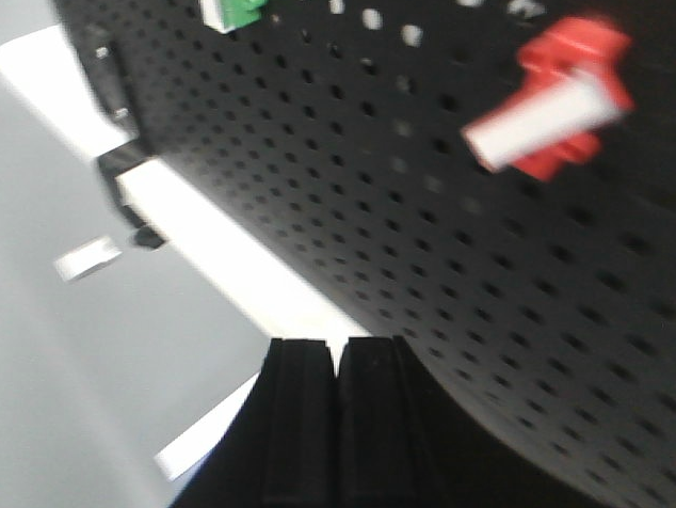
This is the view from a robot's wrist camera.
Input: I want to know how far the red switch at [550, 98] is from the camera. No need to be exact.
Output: 5 in.
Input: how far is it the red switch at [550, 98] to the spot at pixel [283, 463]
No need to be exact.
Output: 4 in.
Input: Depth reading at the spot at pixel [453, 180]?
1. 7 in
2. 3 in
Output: 1. 7 in
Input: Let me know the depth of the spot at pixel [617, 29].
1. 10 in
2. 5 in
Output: 2. 5 in
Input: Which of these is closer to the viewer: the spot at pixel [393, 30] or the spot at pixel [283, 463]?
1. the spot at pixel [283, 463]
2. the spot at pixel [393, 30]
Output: 1. the spot at pixel [283, 463]
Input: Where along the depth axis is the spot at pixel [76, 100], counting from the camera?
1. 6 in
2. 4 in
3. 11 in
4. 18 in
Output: 4. 18 in
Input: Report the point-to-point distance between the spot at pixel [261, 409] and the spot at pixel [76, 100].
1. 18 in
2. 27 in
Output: 1. 18 in
